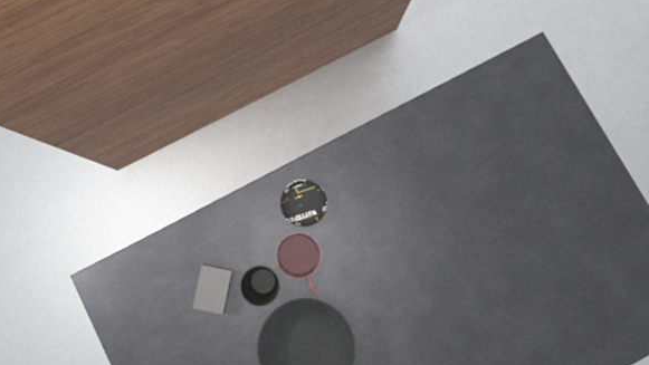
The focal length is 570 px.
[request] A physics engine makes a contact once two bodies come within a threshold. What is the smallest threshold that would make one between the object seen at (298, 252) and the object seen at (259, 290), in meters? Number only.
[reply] 0.010
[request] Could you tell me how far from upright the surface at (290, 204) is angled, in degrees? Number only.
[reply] 88
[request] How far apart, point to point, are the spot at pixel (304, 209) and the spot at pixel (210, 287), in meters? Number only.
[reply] 0.223
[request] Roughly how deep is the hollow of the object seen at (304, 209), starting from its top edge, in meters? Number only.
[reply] 0.016
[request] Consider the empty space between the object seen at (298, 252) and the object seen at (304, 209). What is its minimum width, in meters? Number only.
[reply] 0.014
